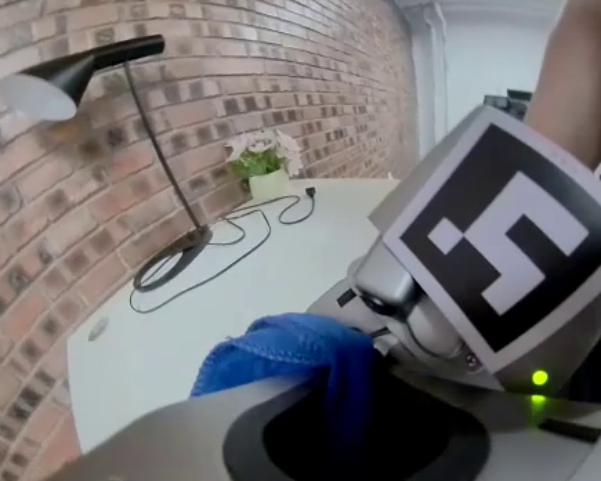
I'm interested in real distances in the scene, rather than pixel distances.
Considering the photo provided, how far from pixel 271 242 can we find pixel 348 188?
0.285 m

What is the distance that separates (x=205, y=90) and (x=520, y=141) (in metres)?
0.685

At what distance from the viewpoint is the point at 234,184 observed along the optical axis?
2.076 ft

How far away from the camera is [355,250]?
30.5cm

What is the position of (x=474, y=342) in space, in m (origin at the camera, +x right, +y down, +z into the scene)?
(0.060, 0.036, 0.052)

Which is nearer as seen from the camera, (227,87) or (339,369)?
(339,369)

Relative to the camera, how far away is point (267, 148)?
0.564 metres

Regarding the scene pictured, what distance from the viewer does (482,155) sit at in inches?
2.14

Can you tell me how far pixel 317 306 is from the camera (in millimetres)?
135

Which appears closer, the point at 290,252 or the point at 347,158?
the point at 290,252

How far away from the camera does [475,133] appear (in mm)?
57

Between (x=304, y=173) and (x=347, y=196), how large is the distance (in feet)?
1.388

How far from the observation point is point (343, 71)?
989mm

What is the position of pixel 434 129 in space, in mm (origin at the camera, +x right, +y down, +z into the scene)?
(1913, -1750, 2544)

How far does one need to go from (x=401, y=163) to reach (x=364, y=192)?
197.7 centimetres

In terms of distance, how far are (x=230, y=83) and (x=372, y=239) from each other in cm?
62.0

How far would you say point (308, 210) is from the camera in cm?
48.5

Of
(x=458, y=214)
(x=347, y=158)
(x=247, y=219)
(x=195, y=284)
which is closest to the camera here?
(x=458, y=214)

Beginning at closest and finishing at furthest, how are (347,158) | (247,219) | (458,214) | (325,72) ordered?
(458,214), (247,219), (325,72), (347,158)

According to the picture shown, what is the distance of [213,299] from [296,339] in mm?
253

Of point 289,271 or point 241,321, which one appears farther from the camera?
point 289,271

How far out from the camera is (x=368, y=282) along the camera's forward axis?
9.1 centimetres

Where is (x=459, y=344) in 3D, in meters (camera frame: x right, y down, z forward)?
(0.072, 0.049, 0.071)
